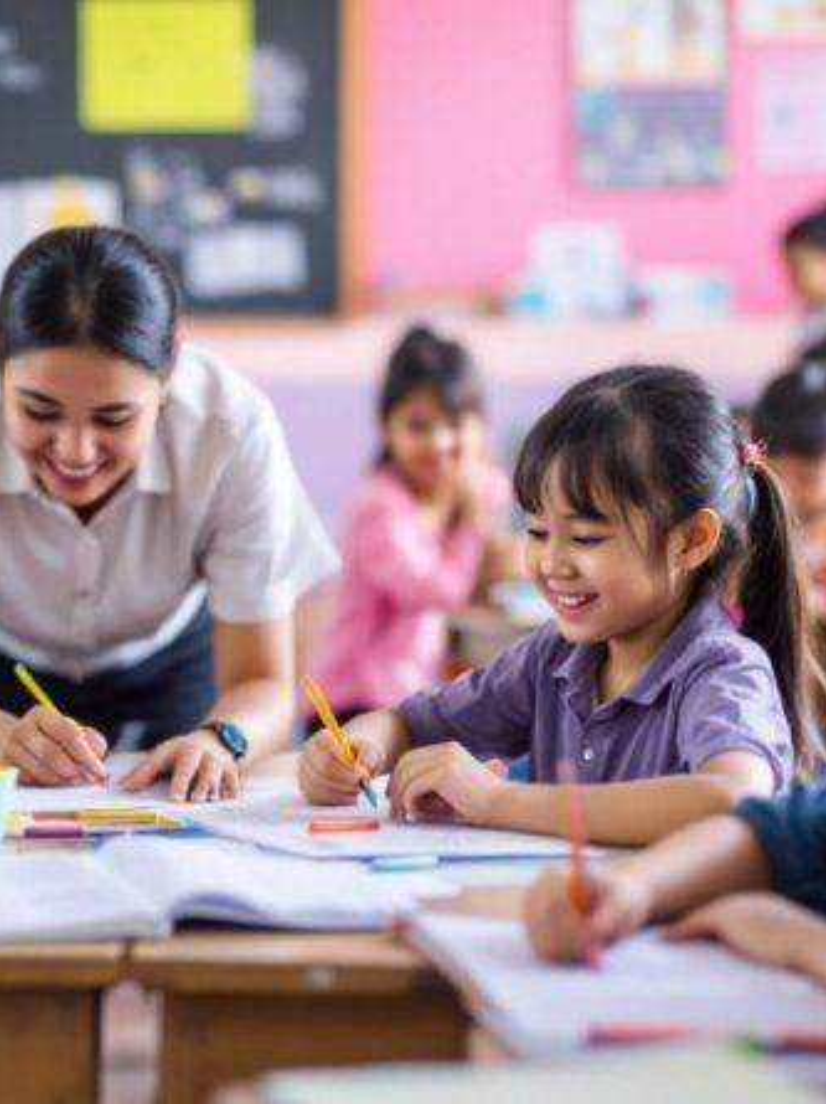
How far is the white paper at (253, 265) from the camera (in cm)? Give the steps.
Edge pixels: (183, 265), (307, 256)
Real size ~ 32.5 cm
Size in pixels = sqrt((307 - 183)**2 + (265 - 256)**2) = 124 px
Focal length ~ 2440 px
Distance from the camera = focal length * real size / size in pixels = 2440 * 32.5 / 124 = 639.5 cm
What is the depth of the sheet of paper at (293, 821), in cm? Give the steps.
Edge pixels: (171, 805), (564, 852)
Real size ~ 31.8 cm
Size in pixels = sqrt((564 - 171)**2 + (852 - 805)**2) = 396 px
Distance from the camera = focal length * real size / size in pixels = 2440 * 31.8 / 396 = 195.9 cm
